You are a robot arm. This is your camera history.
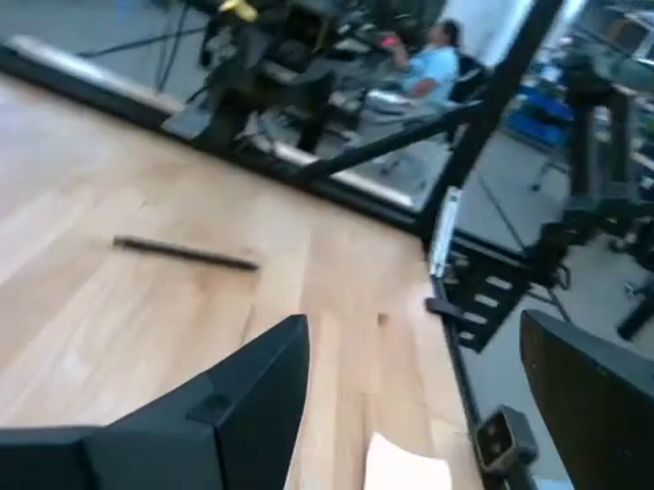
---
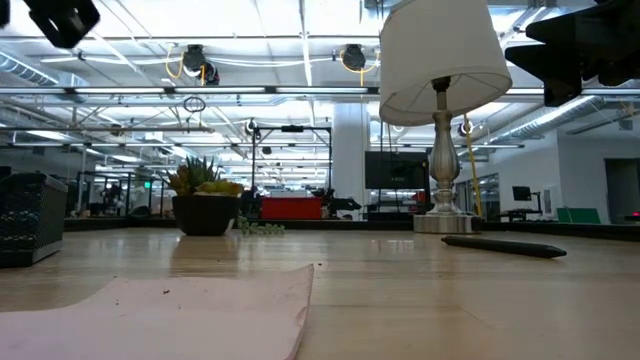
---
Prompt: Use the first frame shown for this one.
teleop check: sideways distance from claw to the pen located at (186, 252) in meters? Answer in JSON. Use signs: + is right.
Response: {"right_m": -0.205}

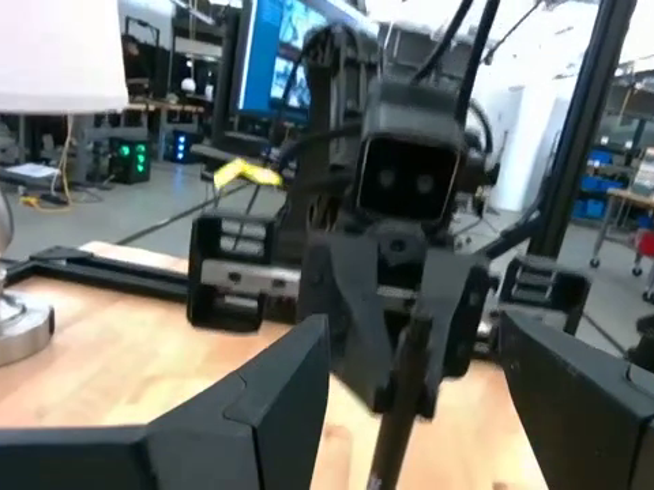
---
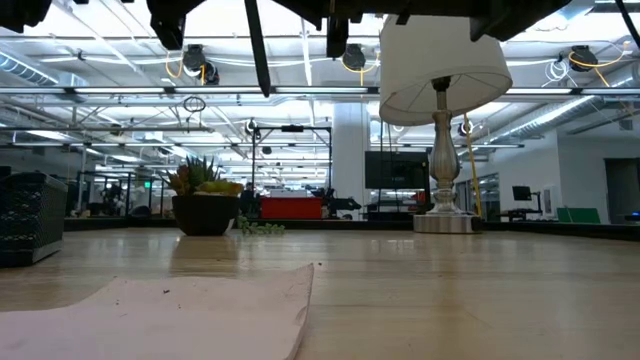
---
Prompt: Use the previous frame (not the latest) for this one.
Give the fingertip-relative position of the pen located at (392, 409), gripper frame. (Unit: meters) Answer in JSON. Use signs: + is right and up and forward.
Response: {"right_m": -0.004, "up_m": -0.032, "forward_m": 0.008}

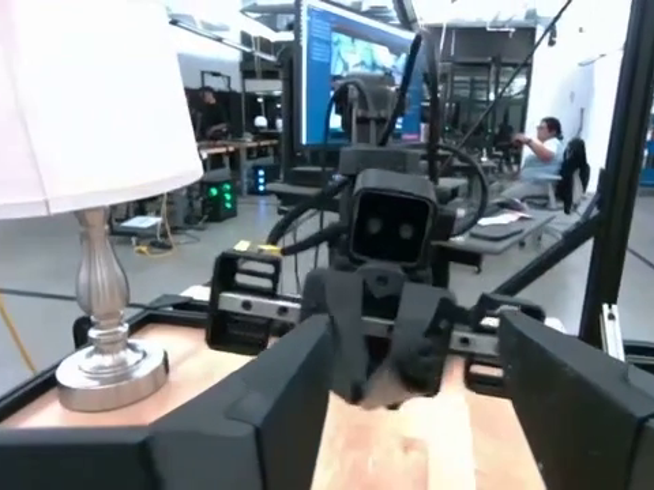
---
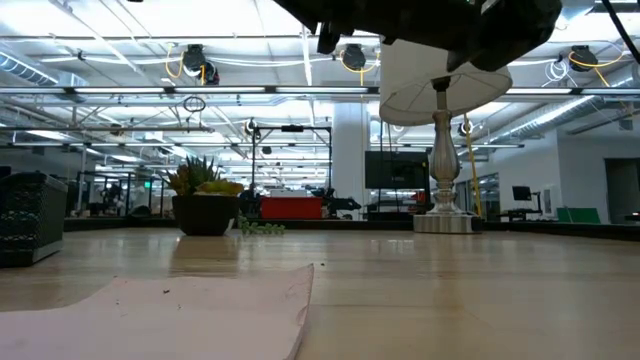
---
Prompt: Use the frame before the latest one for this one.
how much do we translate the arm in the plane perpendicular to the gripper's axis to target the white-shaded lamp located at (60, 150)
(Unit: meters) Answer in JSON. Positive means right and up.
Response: {"right_m": -0.292, "up_m": 0.005}

